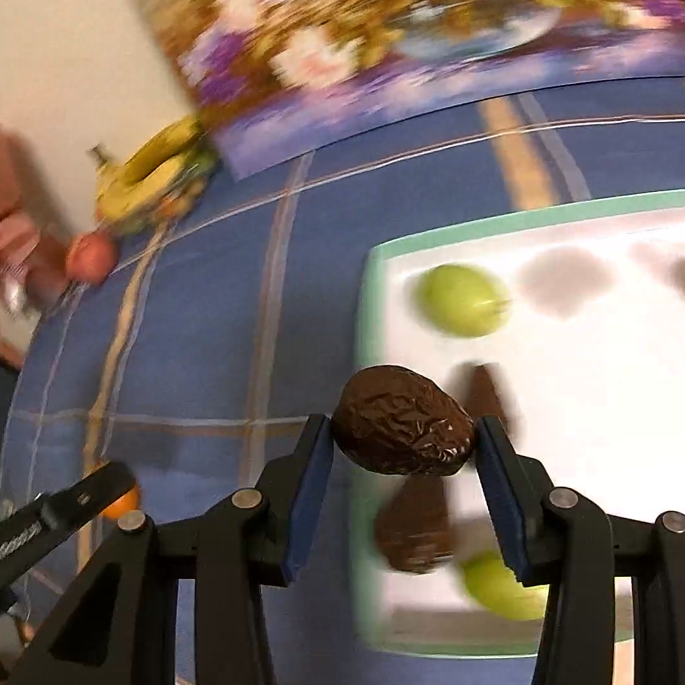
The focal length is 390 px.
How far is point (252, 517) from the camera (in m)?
0.070
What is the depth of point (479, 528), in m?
0.170
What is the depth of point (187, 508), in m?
0.228
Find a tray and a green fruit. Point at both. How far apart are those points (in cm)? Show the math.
Tray: at (609, 356), depth ≈ 18.9 cm
Green fruit: at (464, 301), depth ≈ 19.8 cm
Gap in the image plane ≈ 8.5 cm
Depth gap = 19.8 - 18.9 = 0.9 cm
Total distance = √(gap in the image plane² + depth gap²) = √(8.5² + 0.9²) = 8.5 cm
